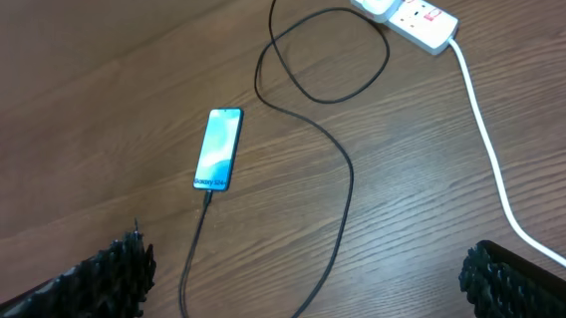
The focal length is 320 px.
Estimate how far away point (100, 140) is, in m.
0.739
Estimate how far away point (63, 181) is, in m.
0.736
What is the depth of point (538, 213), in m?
0.408
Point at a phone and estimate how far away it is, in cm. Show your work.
Pixel: (213, 171)
Edge pixels: (210, 189), (226, 108)
Span in pixels = √((226 − 210)² + (189 − 108)²) = 83 px
True span ≈ 15.7 cm
Depth = focal length × true span ÷ span in pixels = 320 × 15.7 ÷ 83 = 60.5 cm
